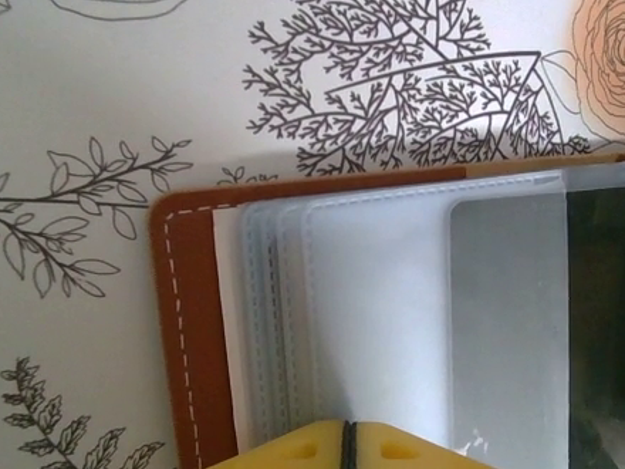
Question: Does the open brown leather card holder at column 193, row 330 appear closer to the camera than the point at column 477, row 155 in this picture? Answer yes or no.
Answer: yes

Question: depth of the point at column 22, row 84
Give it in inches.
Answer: 3.1 inches

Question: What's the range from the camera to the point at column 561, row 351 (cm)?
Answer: 11.0 centimeters

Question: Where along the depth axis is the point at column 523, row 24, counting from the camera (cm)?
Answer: 11.2 centimeters

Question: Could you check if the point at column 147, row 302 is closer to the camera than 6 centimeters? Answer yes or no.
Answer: no

